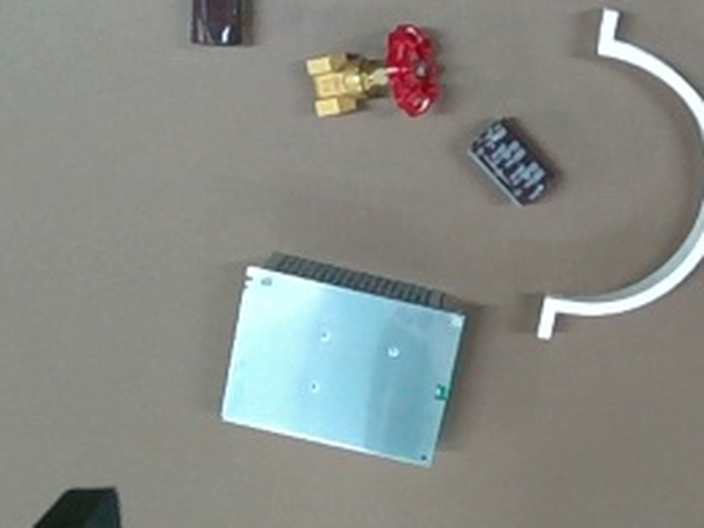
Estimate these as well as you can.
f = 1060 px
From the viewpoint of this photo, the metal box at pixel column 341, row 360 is 62.2 centimetres away.
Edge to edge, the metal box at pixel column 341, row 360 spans 13.0 centimetres.
